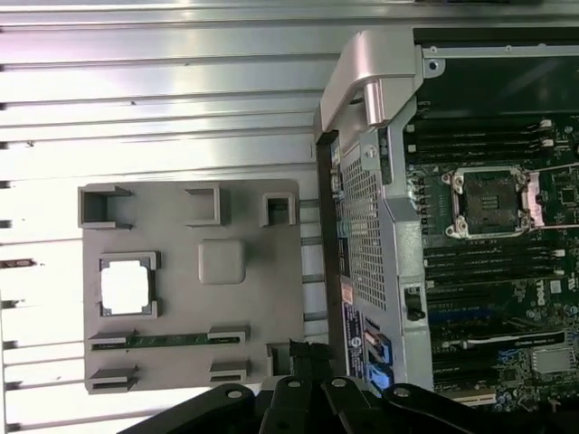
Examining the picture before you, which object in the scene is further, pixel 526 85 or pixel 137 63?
pixel 137 63

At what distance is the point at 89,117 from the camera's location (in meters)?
0.366

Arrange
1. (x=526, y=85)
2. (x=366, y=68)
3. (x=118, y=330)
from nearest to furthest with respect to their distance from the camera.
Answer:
(x=366, y=68)
(x=526, y=85)
(x=118, y=330)

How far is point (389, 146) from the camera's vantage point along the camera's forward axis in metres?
0.232

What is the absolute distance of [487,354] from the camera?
363mm

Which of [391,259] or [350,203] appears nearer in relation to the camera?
[391,259]

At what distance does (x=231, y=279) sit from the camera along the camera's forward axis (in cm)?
22.8

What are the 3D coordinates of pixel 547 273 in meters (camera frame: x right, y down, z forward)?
(0.273, 0.054, 0.373)

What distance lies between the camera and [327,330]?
1.196 feet

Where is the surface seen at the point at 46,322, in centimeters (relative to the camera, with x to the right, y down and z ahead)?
(-24.1, 10.0, 35.4)

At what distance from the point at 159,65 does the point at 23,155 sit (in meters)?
0.165

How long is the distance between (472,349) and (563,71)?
230 mm

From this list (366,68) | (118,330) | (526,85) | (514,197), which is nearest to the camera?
(366,68)

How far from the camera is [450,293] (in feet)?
1.210

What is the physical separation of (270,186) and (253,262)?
80 mm

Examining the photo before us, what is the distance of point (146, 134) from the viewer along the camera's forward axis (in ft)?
1.216

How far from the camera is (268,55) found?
38.4 cm

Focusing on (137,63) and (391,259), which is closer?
(391,259)

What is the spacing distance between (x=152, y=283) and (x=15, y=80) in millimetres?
251

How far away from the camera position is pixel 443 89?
29.7 cm

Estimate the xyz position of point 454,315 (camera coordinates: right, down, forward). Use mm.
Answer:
(172, 96, 367)

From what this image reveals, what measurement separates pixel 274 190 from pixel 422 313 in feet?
0.673

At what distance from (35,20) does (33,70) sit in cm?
5.4
